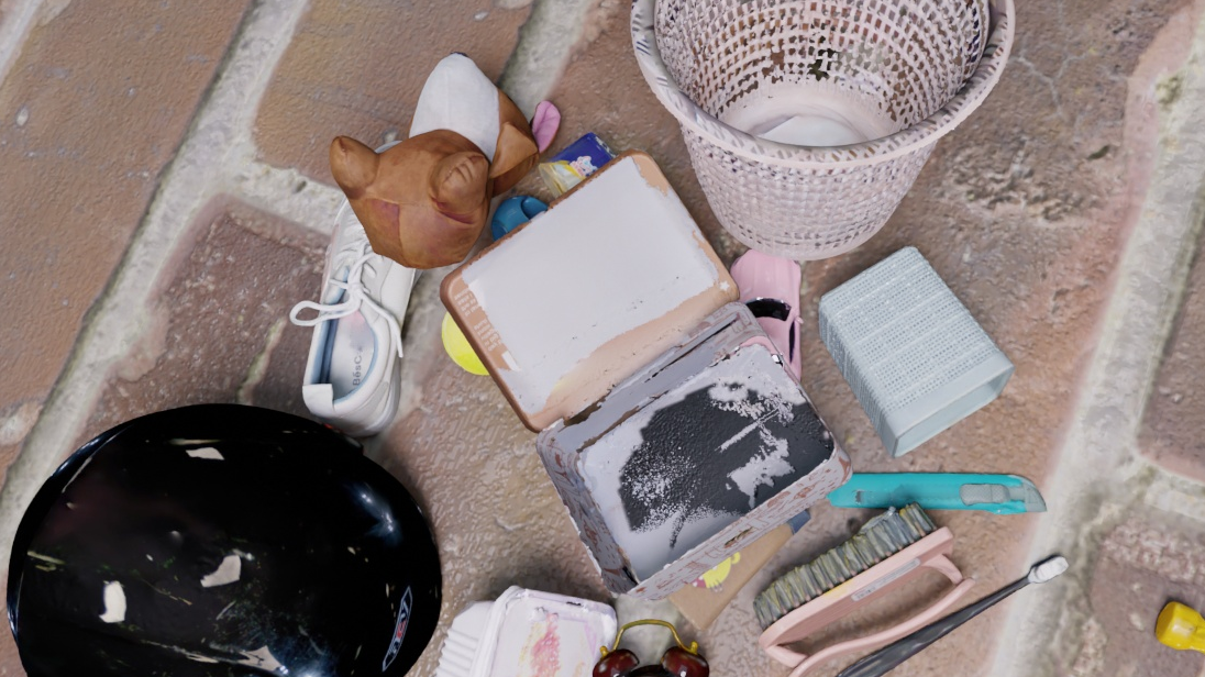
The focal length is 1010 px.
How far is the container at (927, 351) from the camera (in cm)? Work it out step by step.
Edge pixels: (864, 269), (957, 422)
True span ~ 12.4 cm
Span in the image = sqrt((957 - 864)**2 + (422 - 269)**2) = 179 px
Depth = focal length * true span / span in the image = 1010 * 12.4 / 179 = 70.0 cm
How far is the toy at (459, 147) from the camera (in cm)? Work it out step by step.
Edge pixels: (495, 86), (372, 250)
True span ~ 15.0 cm
Span in the image = sqrt((495 - 372)**2 + (250 - 86)**2) = 205 px
Depth = focal length * true span / span in the image = 1010 * 15.0 / 205 = 73.9 cm
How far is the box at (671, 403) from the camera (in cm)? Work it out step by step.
Edge pixels: (551, 204), (748, 545)
True span ~ 26.7 cm
Span in the image = sqrt((748 - 551)**2 + (545 - 204)**2) = 394 px
Depth = focal length * true span / span in the image = 1010 * 26.7 / 394 = 68.4 cm
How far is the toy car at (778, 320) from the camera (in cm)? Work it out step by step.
Edge pixels: (795, 261), (794, 379)
True span ~ 8.8 cm
Span in the image = sqrt((795 - 794)**2 + (379 - 261)**2) = 118 px
Depth = focal length * true span / span in the image = 1010 * 8.8 / 118 = 75.3 cm
